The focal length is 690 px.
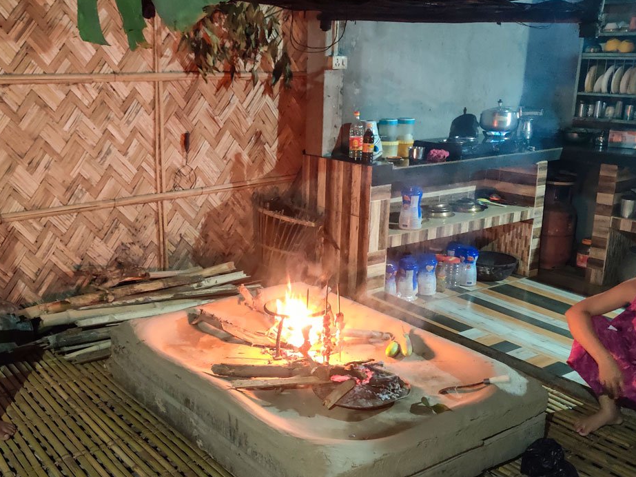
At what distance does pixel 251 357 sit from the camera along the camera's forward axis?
348 cm

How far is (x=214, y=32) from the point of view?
5119mm

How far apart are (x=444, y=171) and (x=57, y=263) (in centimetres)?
309

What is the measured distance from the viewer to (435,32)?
6.19m

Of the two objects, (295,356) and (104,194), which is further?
(104,194)

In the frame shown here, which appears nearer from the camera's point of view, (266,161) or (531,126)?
(266,161)

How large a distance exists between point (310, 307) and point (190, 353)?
769mm

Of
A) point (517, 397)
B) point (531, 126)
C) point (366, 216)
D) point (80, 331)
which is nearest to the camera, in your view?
point (517, 397)

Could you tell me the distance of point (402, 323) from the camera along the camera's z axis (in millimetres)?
3916

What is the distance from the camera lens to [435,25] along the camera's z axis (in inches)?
242

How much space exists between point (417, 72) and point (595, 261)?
236 cm

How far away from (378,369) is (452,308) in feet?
8.36

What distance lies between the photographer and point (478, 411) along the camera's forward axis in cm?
303

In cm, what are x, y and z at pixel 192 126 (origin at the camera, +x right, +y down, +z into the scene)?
(-96, -86, 521)

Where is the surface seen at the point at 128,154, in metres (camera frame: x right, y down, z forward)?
(-1.38, -0.61, 4.92)

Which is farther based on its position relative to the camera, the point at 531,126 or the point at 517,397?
the point at 531,126

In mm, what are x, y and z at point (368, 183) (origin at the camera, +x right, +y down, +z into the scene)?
(390, -429, 5352)

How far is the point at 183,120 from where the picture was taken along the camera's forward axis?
5146mm

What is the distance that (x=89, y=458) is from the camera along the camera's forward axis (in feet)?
10.1

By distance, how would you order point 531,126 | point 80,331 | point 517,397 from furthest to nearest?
point 531,126
point 80,331
point 517,397

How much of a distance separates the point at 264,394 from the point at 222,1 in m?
1.71

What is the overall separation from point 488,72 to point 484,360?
13.3ft

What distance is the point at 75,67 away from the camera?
454cm
